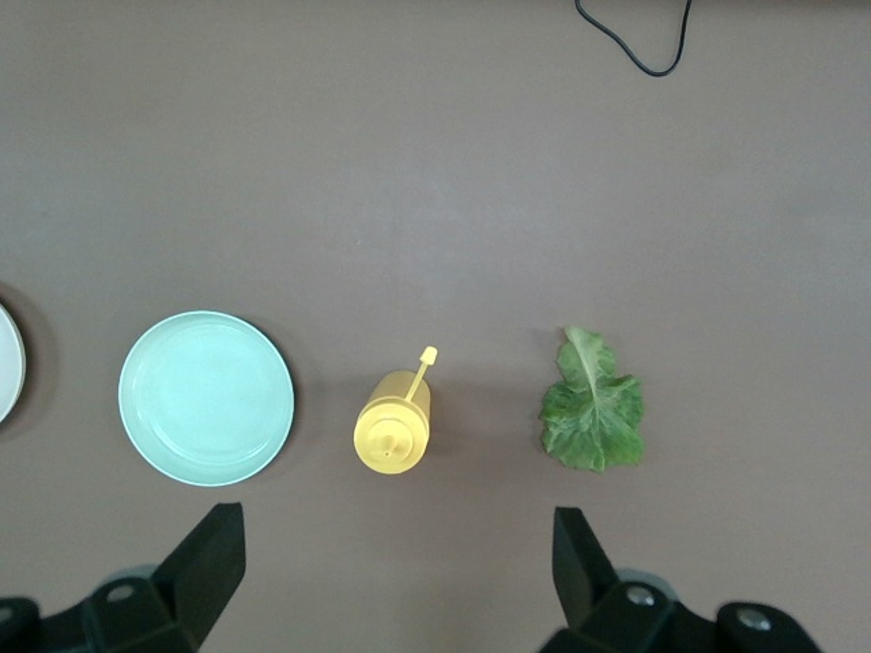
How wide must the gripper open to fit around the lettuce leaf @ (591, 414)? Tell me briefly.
A grasp on the lettuce leaf @ (591, 414) requires a jaw opening of about 0.105 m.
